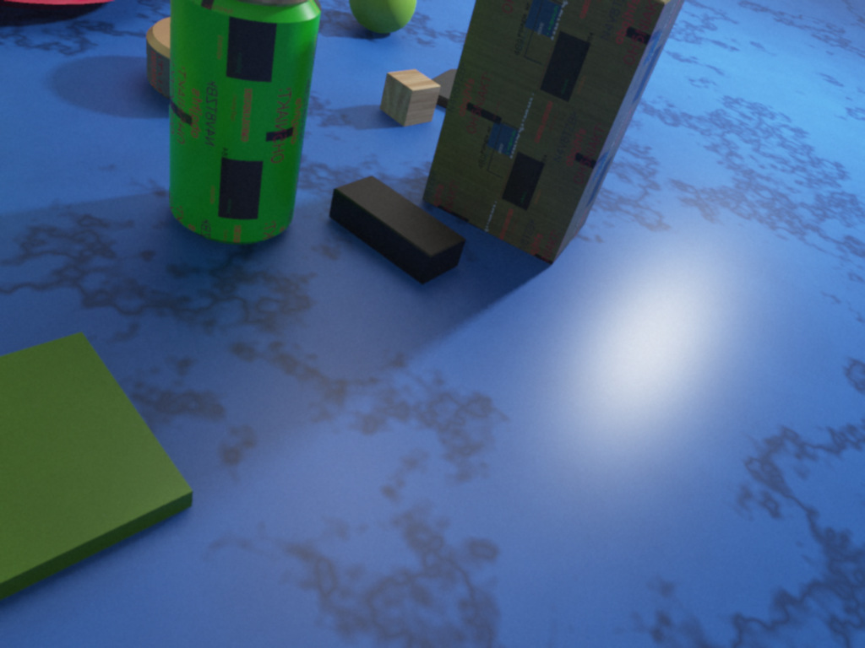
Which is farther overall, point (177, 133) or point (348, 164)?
point (348, 164)

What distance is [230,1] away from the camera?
29.9 cm

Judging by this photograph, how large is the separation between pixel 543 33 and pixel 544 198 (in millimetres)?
91

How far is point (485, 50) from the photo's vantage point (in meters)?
0.393

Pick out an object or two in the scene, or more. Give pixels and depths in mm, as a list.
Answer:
- box [396, 229]: 392 mm

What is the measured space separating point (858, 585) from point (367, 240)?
29.0 cm

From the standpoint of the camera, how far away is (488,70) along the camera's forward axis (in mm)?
397

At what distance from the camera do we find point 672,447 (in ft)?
1.134

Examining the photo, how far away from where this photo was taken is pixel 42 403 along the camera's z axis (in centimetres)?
26.8

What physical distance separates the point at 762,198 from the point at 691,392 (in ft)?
0.947

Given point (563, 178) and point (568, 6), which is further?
point (563, 178)

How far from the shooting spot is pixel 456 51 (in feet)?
2.235

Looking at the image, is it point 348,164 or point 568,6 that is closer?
point 568,6

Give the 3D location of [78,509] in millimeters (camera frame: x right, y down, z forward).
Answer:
(-119, 62, 241)

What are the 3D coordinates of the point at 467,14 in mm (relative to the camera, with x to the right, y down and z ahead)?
(38, -332, 773)

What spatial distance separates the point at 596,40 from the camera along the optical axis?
363mm

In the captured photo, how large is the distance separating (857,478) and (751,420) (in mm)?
56

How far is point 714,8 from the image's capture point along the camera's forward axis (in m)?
1.086
